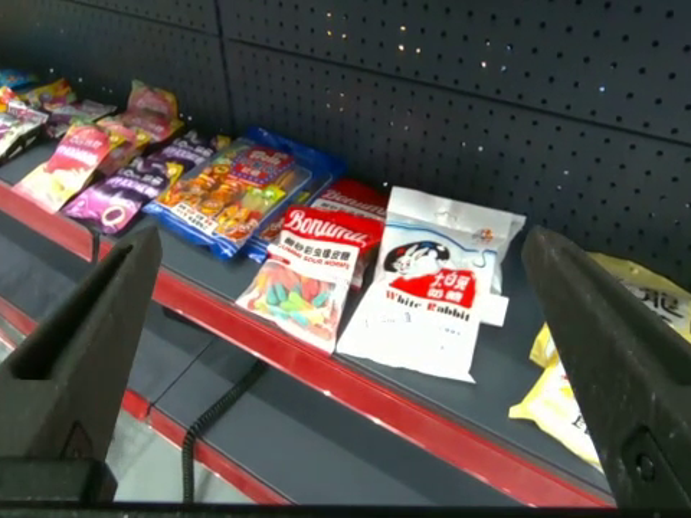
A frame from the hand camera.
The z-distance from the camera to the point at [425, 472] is 78.8 centimeters.
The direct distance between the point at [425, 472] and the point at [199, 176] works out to 59.2 centimeters.
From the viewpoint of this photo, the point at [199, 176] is 64.7 centimeters away.
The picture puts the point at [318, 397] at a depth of 86.8 centimeters.
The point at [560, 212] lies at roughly 59.0 centimeters from the camera.
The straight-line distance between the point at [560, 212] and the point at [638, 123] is 13.1 centimeters.
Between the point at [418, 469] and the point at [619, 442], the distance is 77.0 centimeters.
